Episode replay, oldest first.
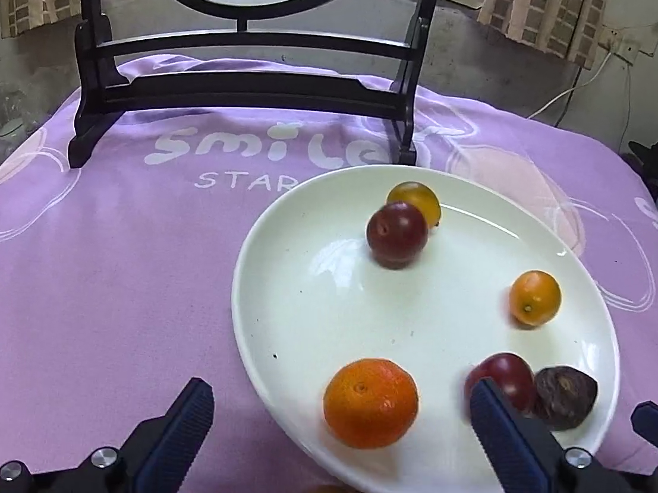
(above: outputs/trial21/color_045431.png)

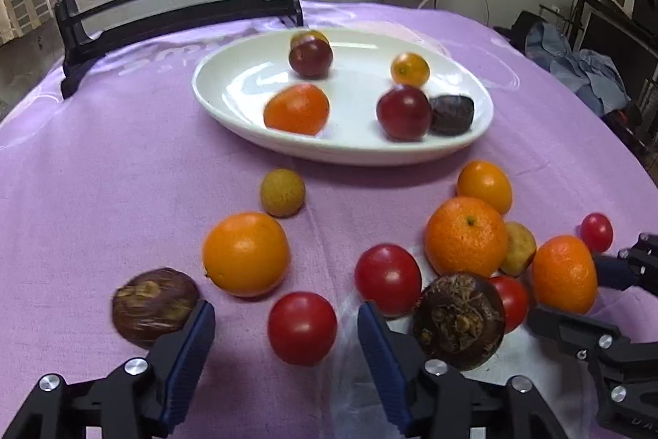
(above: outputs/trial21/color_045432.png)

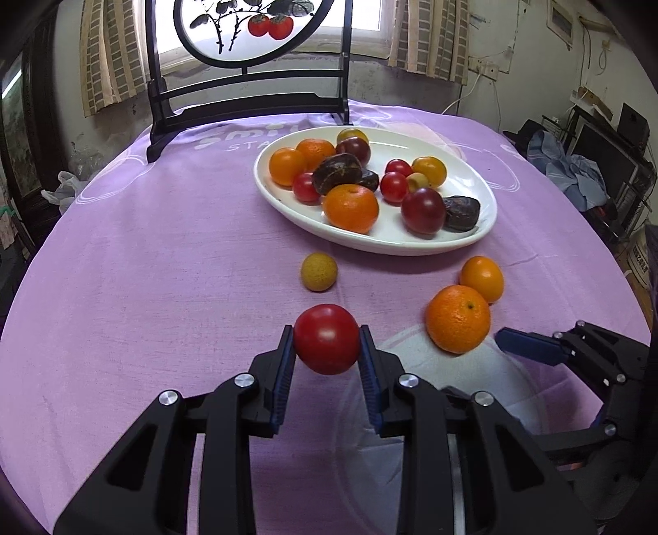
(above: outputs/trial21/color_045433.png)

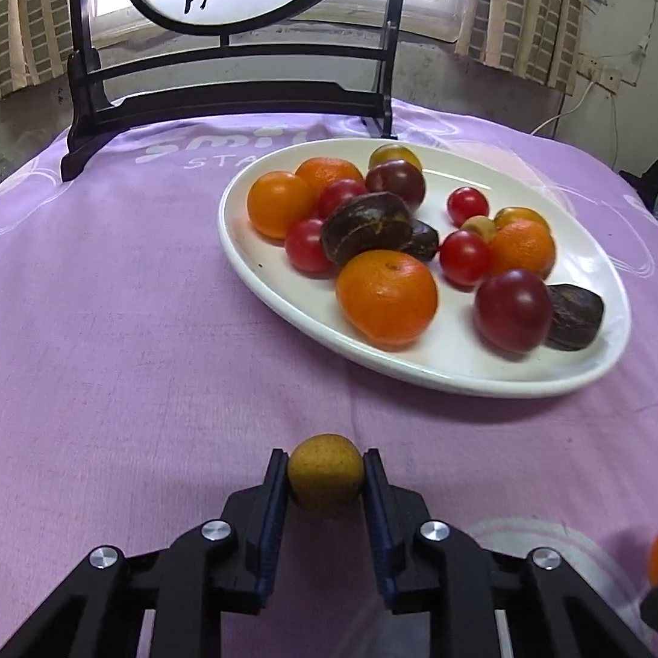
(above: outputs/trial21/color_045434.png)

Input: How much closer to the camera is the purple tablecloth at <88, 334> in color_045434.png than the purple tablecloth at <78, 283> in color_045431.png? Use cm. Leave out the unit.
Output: 4.1
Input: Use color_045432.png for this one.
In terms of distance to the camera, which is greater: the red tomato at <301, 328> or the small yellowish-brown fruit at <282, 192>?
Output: small yellowish-brown fruit
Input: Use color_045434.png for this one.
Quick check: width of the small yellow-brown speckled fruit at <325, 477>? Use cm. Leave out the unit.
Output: 2.3
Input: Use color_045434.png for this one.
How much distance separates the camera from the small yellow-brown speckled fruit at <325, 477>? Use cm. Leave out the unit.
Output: 10.6
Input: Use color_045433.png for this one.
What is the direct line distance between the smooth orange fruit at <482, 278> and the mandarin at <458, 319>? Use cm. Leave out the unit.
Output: 5.2
